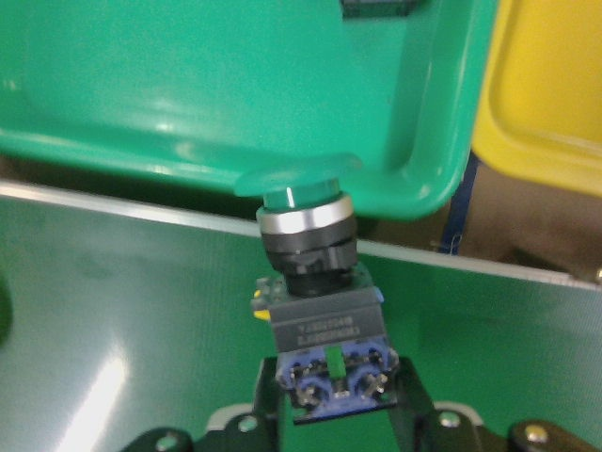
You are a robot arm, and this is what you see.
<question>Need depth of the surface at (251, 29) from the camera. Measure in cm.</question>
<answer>about 22.2 cm</answer>
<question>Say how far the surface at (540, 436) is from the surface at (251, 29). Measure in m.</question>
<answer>about 0.208 m</answer>
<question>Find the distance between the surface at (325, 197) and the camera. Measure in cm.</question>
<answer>about 13.1 cm</answer>
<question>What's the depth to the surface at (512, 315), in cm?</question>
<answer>about 17.3 cm</answer>
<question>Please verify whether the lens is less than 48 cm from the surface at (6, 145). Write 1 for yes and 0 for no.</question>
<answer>1</answer>
